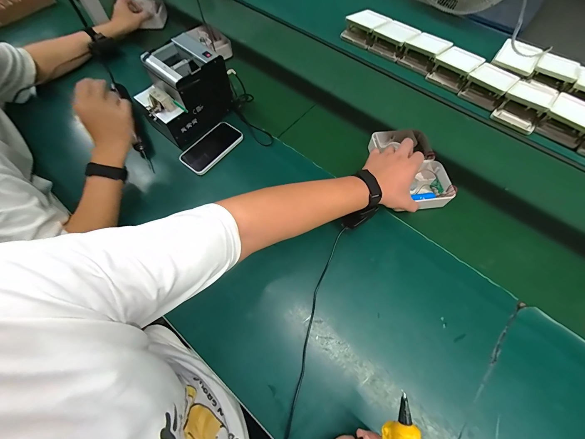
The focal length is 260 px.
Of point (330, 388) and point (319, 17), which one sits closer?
point (330, 388)

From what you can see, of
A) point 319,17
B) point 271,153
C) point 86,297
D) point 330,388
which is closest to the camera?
point 86,297

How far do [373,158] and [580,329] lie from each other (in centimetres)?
47.4

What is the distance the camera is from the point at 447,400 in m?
0.41

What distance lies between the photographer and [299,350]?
1.439ft

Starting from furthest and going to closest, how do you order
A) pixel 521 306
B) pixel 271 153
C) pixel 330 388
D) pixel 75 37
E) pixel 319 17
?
pixel 319 17 → pixel 75 37 → pixel 271 153 → pixel 521 306 → pixel 330 388

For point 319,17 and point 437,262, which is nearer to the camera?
point 437,262

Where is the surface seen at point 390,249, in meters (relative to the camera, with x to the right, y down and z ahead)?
(0.199, 0.061, 0.522)

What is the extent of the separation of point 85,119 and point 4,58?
32.3cm

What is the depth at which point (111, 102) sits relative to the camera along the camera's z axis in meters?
0.48

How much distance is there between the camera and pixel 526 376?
0.42 metres

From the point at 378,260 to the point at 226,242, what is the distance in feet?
1.04

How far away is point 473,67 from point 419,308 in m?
0.67

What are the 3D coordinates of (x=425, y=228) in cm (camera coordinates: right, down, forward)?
(28.0, 1.9, 54.5)

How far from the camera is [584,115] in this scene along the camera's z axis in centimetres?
61.6

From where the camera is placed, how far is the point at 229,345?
1.525 ft

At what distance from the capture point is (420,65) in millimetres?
755

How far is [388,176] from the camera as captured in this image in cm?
46.0

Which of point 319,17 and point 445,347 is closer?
point 445,347

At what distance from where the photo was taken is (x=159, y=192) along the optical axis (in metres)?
0.58

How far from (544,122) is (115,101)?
0.97 m

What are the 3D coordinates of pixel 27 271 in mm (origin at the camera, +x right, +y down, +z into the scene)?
(-191, 38, 186)

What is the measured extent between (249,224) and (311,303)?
20.2 cm
